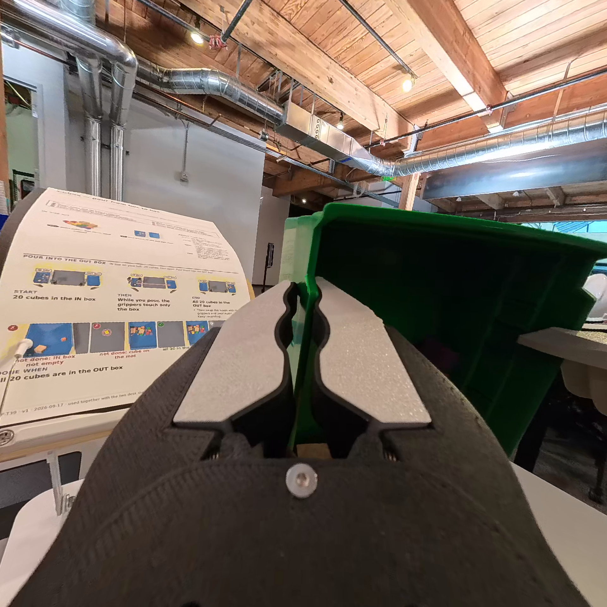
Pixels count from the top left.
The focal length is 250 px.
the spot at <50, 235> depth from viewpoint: 12.9 inches
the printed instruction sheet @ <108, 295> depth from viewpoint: 12.5 inches
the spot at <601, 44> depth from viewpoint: 96.7 inches
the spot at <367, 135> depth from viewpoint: 178.5 inches
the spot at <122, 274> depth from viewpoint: 13.4 inches
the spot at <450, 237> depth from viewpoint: 7.3 inches
